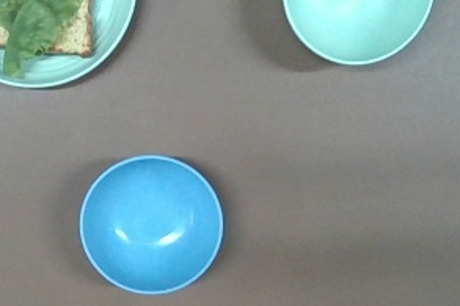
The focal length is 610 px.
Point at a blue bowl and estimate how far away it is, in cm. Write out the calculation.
Location: (149, 223)
Edge pixels: (80, 225), (222, 225)
Size in pixels = 222 - 80 = 142 px
True size ≈ 13.7 cm
Distance from the camera = focal length · true size / size in pixels = 610 · 13.7 / 142 = 58.9 cm
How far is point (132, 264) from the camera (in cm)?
61.8
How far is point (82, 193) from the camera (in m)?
0.630
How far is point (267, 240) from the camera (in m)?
0.636
